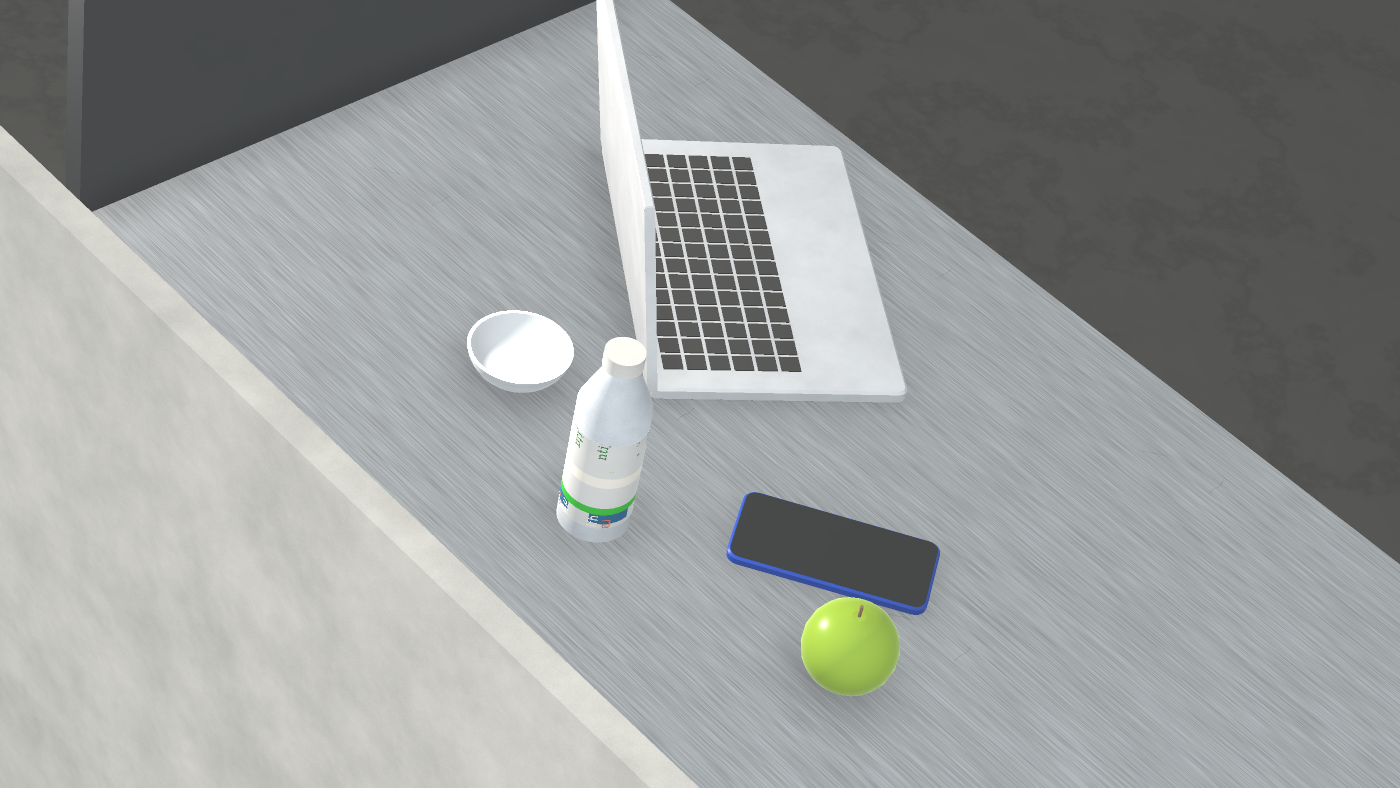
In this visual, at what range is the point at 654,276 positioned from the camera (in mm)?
2182

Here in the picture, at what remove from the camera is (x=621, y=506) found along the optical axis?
7.007 ft

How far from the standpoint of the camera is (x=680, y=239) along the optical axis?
7.869 ft

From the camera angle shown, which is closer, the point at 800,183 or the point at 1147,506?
the point at 1147,506

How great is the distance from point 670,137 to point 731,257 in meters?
0.17

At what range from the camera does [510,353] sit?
228.0 centimetres

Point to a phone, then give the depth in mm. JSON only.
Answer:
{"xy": [834, 553], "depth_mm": 2174}

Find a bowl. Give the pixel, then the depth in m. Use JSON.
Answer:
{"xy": [519, 350], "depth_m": 2.284}

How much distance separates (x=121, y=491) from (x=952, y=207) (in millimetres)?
2043

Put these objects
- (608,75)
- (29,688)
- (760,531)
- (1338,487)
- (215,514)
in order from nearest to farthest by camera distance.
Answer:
(215,514)
(29,688)
(760,531)
(608,75)
(1338,487)

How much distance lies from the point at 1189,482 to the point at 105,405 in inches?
37.18

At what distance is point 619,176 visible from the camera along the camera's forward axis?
2.33m

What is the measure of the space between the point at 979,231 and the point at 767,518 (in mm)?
1501

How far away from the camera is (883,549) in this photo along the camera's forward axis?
218.5cm

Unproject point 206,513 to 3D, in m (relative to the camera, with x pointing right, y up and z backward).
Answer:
(-0.282, -0.068, -1.674)

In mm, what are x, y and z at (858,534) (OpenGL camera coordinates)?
(119, -105, -2193)

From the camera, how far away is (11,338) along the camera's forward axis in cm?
177.3

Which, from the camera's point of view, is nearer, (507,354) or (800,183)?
(507,354)

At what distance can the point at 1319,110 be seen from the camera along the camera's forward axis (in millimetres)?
3935
